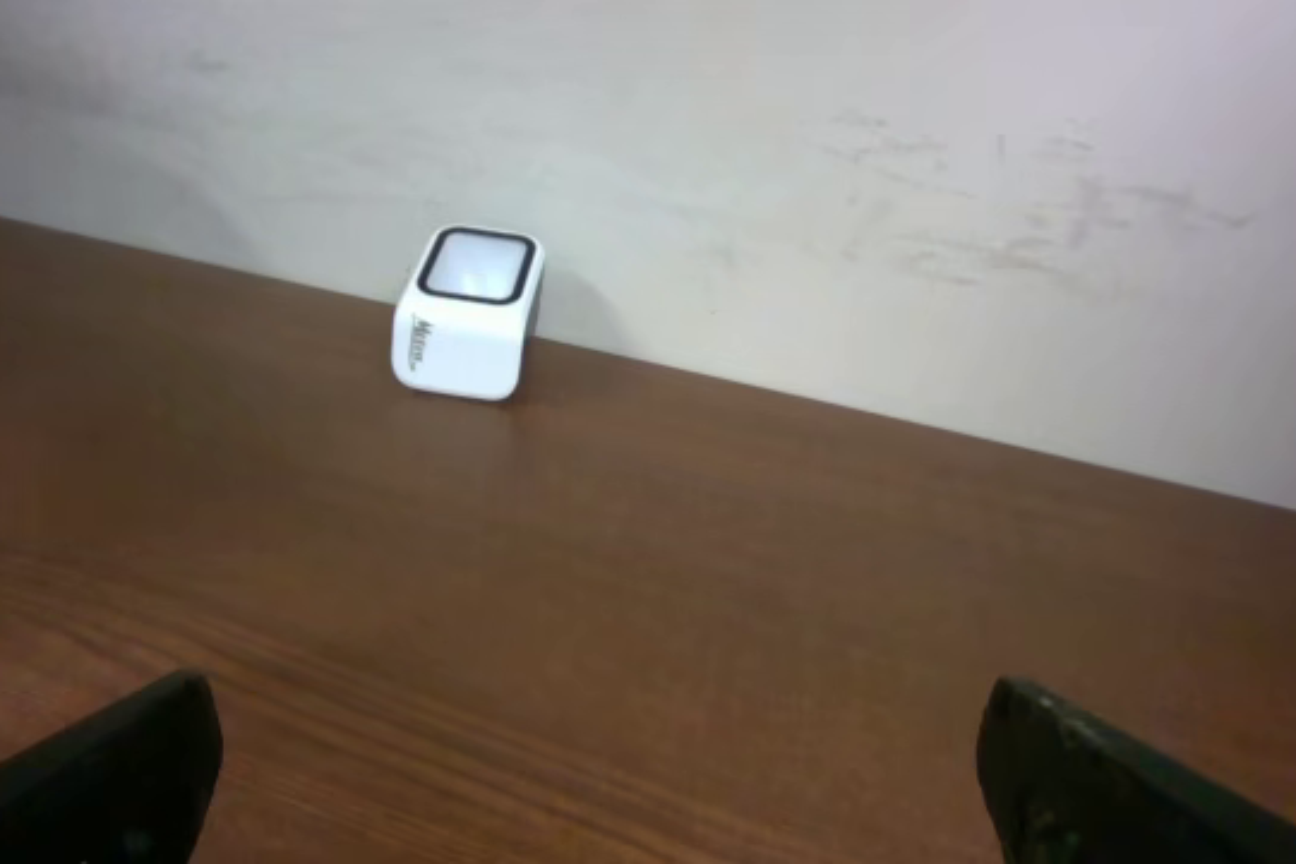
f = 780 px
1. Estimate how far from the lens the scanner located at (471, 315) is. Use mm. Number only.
531
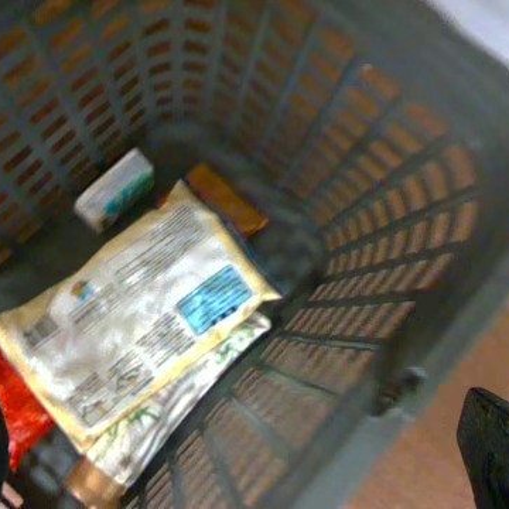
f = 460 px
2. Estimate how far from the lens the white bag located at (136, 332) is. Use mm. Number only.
375
